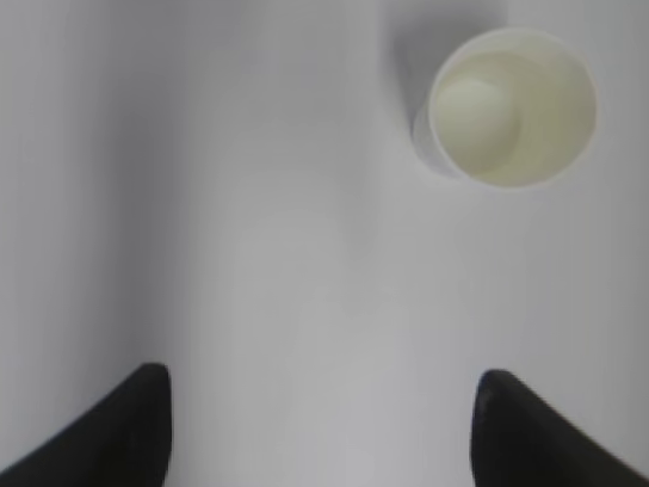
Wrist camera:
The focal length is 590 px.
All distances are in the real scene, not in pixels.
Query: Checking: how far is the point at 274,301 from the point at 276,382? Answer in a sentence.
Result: From the point at 274,301 to the point at 276,382 it is 4.8 cm.
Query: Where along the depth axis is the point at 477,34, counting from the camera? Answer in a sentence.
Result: From the viewpoint of this photo, the point at 477,34 is 34.8 cm away.
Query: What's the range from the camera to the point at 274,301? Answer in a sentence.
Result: Seen from the camera, the point at 274,301 lies at a depth of 34.8 cm.
